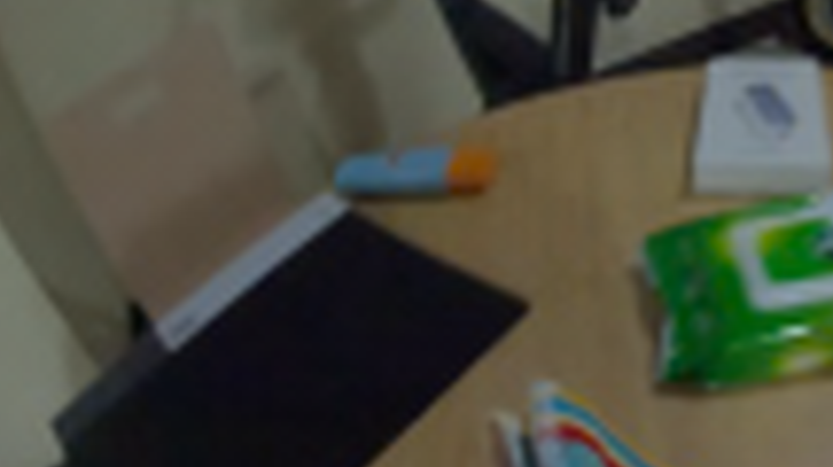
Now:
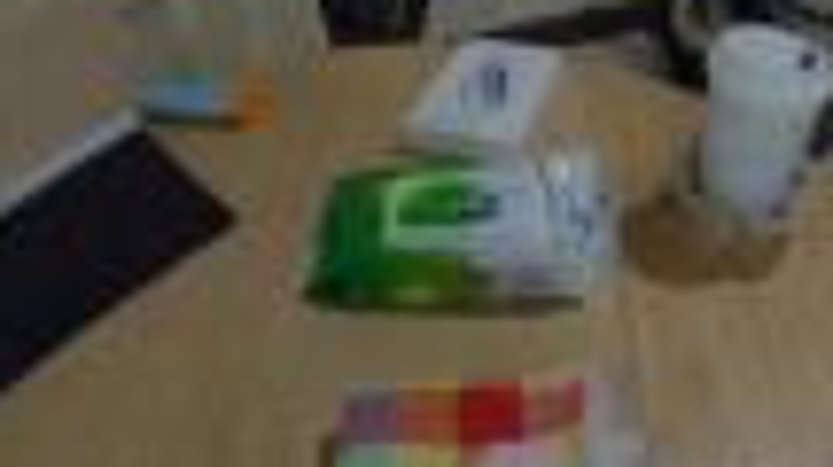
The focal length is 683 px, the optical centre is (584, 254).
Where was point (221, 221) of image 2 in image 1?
[508, 310]
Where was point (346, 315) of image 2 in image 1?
[725, 400]
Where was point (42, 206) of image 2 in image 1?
[248, 320]
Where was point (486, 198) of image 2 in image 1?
out of view
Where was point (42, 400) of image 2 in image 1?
out of view
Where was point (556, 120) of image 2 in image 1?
out of view
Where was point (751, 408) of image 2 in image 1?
out of view
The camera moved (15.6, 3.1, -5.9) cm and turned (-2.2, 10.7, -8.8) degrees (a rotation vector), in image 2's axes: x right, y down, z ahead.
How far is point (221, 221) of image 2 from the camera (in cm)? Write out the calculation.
In image 1: (508, 310)
Lens distortion: too large to triangulate
Depth ~ 49.2 cm
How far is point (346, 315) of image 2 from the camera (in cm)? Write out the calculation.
In image 1: (725, 400)
Lens distortion: too large to triangulate
Depth ~ 44.1 cm
